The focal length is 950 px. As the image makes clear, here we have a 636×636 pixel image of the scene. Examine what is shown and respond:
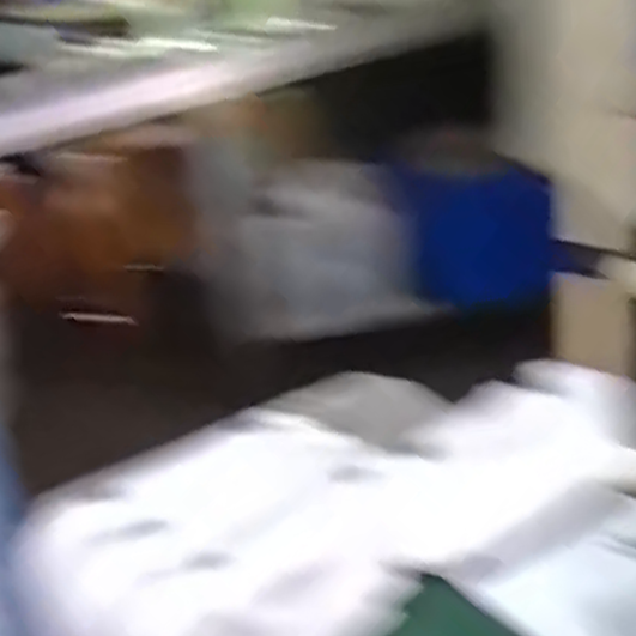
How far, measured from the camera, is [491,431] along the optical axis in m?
0.872

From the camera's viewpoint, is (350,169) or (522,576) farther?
(350,169)

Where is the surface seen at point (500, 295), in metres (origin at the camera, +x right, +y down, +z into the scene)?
(0.518, -0.064, 2.734)

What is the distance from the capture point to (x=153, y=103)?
281.9 cm

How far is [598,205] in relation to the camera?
907 mm

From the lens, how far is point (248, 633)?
0.652m

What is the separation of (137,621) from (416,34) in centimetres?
233.8

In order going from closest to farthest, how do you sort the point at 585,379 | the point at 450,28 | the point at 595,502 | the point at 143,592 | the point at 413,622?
the point at 143,592
the point at 413,622
the point at 595,502
the point at 585,379
the point at 450,28

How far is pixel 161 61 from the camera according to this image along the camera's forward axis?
2.741 metres

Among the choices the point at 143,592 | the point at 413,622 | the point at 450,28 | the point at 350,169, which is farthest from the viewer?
the point at 350,169

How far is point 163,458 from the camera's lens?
33.21 inches

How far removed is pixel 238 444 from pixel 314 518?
0.127 metres

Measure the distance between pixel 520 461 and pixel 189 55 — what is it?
84.58 inches

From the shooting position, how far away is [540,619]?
0.732 metres

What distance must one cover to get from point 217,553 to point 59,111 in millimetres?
2340

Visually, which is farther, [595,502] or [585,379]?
[585,379]

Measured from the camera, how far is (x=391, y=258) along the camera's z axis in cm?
297.9

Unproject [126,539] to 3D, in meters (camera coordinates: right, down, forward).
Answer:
(-0.139, 0.161, 0.682)

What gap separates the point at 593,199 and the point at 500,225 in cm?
182.8

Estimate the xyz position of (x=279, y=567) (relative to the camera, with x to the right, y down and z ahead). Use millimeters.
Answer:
(-27, 175, 662)

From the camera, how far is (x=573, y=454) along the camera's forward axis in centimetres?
87.1

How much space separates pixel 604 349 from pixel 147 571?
0.516 metres

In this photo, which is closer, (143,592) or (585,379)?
(143,592)
